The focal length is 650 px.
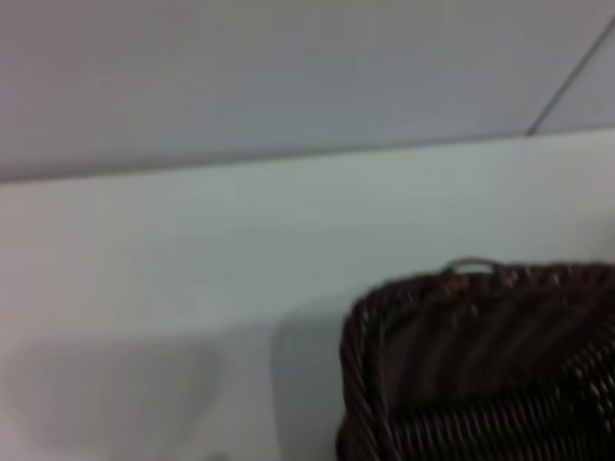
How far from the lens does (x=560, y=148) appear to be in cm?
50.8

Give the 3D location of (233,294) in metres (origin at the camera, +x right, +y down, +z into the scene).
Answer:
(-0.043, 0.037, 0.379)

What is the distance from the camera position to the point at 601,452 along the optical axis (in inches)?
14.50

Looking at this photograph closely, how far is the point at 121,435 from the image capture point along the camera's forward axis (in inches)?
12.78

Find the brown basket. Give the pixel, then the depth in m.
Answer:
(499, 381), 0.375 m

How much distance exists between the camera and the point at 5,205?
381mm

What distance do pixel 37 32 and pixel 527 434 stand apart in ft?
1.08

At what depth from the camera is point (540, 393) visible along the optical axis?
0.38 m

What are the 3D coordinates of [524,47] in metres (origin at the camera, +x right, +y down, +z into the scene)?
(0.134, -0.113, 0.411)

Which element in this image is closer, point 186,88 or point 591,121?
point 186,88

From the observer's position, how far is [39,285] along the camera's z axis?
35.7cm

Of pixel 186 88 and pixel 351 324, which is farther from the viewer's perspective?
pixel 186 88

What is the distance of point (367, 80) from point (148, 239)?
0.536 feet

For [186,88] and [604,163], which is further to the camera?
[604,163]

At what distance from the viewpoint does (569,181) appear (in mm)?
490

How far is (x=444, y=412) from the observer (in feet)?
1.20

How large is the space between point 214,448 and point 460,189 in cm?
24.6

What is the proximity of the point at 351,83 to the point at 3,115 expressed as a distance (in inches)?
7.76
